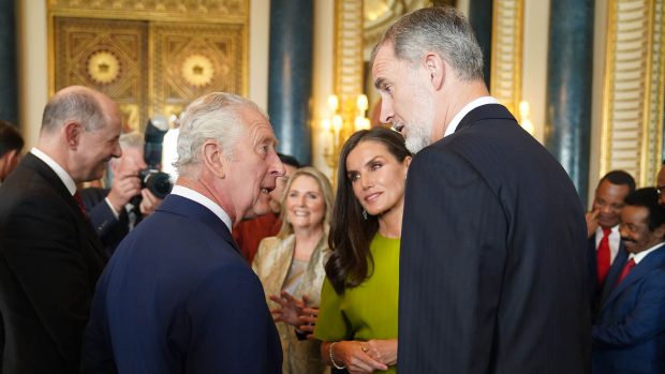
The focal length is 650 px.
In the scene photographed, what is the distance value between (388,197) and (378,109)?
273 inches

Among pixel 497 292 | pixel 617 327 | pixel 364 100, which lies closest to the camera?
pixel 497 292

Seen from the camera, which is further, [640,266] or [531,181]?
[640,266]

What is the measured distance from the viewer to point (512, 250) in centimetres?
141

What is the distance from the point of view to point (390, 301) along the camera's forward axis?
8.57 feet

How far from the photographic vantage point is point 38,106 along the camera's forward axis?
8.59m

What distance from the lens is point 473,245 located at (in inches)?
53.5

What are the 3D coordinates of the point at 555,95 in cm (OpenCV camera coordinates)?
(284, -116, 830)

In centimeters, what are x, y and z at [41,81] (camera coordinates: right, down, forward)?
(-385, -139, 860)

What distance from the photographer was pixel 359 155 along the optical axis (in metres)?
2.79

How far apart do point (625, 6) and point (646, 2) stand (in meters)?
0.27

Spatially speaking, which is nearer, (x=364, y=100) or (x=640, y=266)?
(x=640, y=266)

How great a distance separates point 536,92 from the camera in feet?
29.8

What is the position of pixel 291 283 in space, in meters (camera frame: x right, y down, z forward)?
(-0.23, 0.53, 3.58)

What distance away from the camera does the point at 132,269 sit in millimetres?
1484

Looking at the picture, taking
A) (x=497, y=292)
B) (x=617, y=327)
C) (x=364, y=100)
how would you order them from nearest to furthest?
(x=497, y=292)
(x=617, y=327)
(x=364, y=100)

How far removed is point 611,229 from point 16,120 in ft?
22.7

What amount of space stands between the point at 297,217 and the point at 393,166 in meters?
1.06

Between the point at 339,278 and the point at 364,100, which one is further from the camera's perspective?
the point at 364,100

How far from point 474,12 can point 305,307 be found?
295 inches

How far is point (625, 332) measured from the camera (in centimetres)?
328

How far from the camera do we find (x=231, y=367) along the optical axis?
4.63 feet

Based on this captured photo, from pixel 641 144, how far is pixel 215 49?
570 cm
